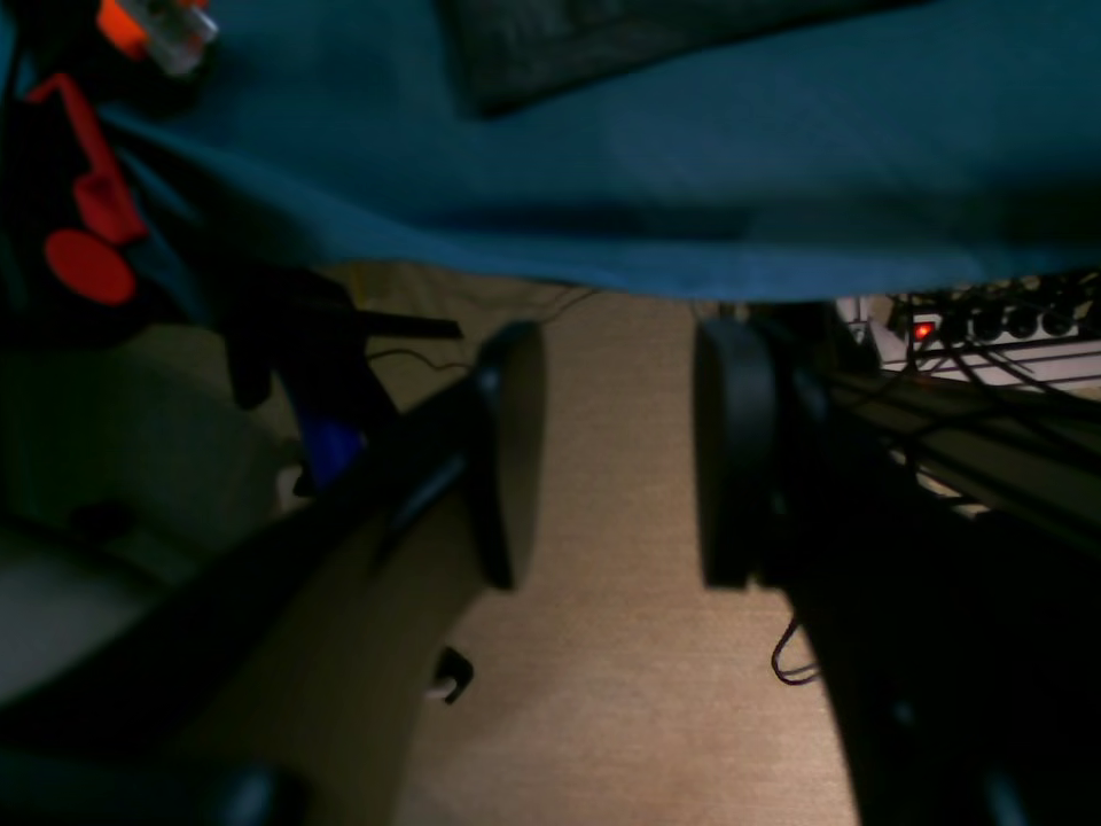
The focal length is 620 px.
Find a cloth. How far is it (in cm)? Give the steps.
Location: (946, 141)
Opposite edges: (732, 45), (732, 298)
Size in the image = 298 - 45 = 253 px
Actual size: about 6.7 cm
Distance from the camera = focal length * actual size / size in the image = 620 * 6.7 / 253 = 16.4 cm
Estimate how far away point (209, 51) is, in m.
0.181
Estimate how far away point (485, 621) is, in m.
1.013
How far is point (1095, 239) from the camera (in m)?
0.177
